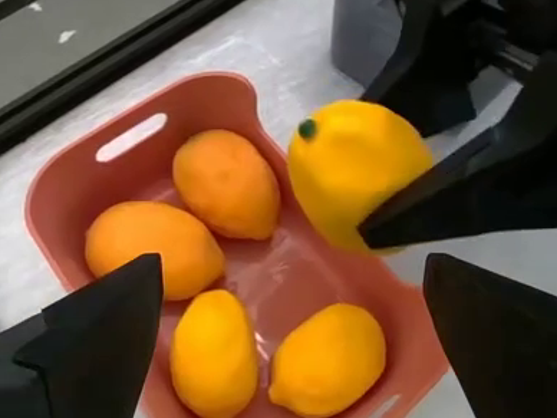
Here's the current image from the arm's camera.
Quick check: how far is the spot at <540, 348> from the spot at <43, 170>?
A. 17.6in
B. 9.2in
Answer: B
What is the Euclidean distance between the spot at <216, 145> and the spot at <109, 398>?
A. 8.4in
B. 14.8in
C. 4.8in
Answer: A
Please tell me the depth of the spot at <516, 65> as seen from the camera.
A. 14.1in
B. 7.0in
Answer: B
Which is closest to the camera between the spot at <216, 145> and the spot at <43, 170>?
A. the spot at <43, 170>
B. the spot at <216, 145>
Answer: A
What's the camera depth reading for the spot at <52, 368>?
A. 1.2in
B. 0.6in
C. 2.3in
D. 0.3in
Answer: C
